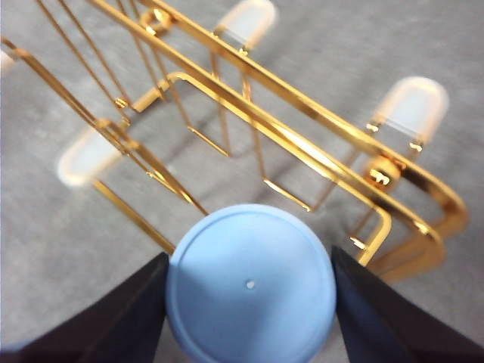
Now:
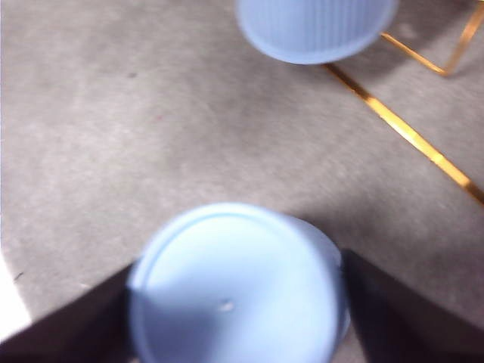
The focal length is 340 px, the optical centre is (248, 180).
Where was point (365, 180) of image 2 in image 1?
hidden
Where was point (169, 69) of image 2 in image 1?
out of view
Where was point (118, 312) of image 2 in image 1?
on the gripper
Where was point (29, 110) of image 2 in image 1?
out of view
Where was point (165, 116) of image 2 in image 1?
out of view
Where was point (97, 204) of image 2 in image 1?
out of view
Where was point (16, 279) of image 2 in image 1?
out of view
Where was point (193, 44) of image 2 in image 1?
[8, 187]
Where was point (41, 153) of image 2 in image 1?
out of view
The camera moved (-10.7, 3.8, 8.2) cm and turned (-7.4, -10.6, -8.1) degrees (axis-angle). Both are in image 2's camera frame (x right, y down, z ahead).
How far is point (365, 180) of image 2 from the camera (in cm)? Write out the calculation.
Same point in image 1: hidden, so can't triangulate
Depth by eye ≈ 19.3 cm
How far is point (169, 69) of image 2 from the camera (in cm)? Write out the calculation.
Same point in image 1: out of view, so can't triangulate
Depth by eye ≈ 24.4 cm
